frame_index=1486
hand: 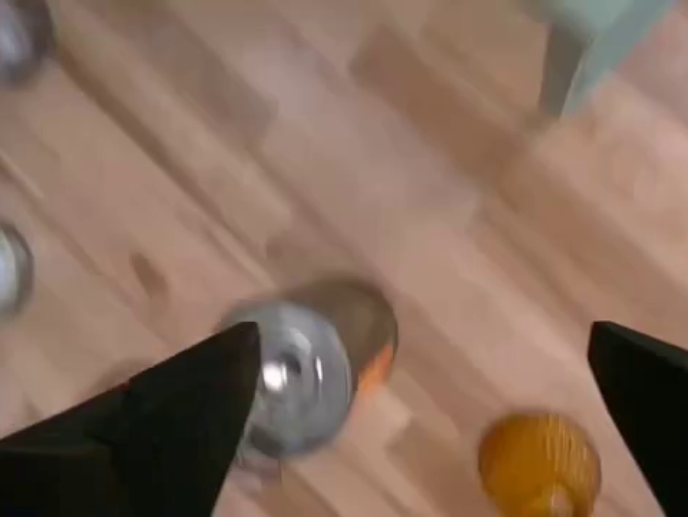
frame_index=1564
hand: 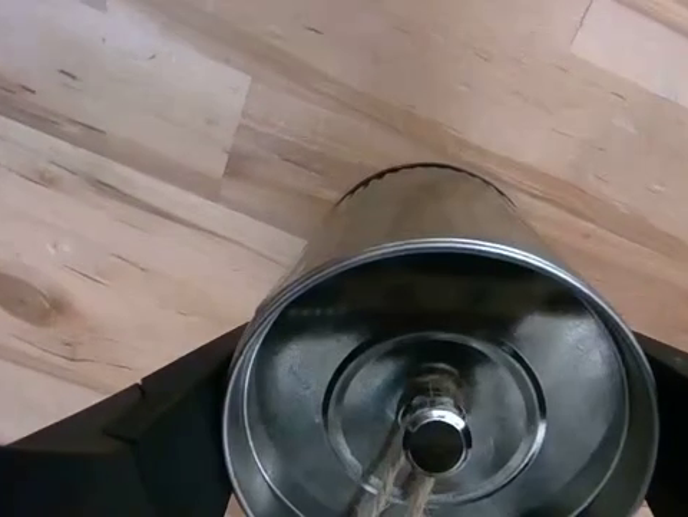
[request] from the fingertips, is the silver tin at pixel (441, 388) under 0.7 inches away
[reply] No
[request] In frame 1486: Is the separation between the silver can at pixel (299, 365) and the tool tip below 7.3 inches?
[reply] Yes
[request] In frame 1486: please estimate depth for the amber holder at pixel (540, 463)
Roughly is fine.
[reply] The amber holder at pixel (540, 463) sits about 10 inches away.
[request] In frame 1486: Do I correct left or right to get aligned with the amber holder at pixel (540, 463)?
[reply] Confirmed: right.
